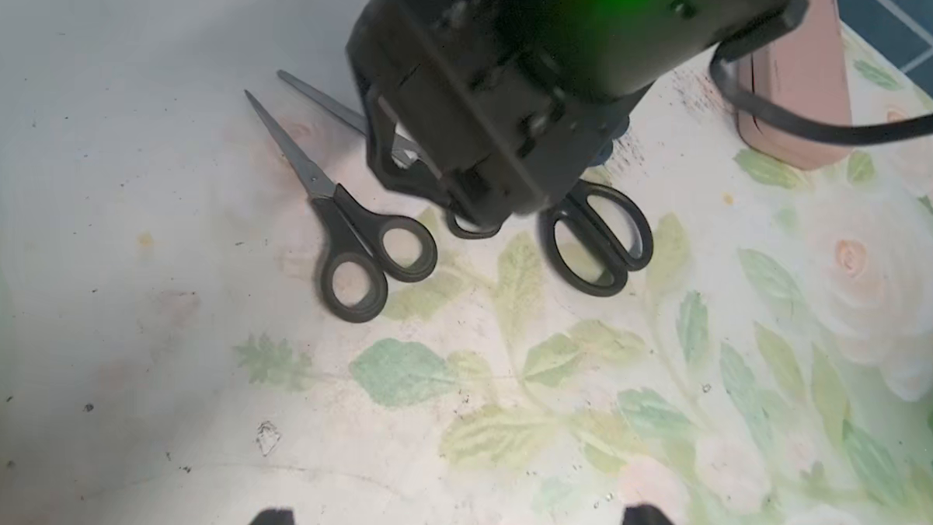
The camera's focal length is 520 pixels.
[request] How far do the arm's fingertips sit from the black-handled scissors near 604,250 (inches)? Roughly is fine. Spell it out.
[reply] Eight inches
